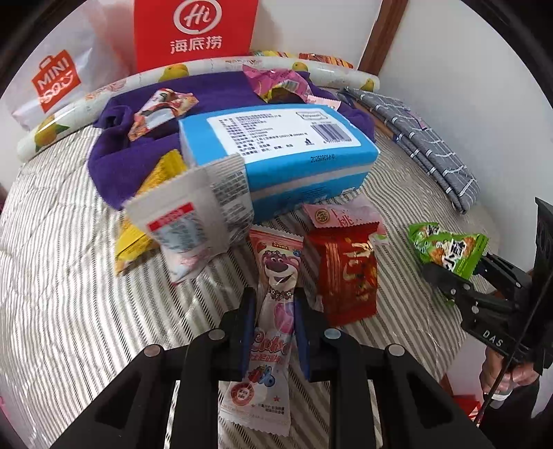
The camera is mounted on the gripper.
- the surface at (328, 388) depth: 112 mm
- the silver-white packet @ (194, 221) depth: 96 mm
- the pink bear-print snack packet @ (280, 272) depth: 115 mm
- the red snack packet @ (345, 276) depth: 126 mm
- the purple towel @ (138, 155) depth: 144 mm
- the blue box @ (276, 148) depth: 130 mm
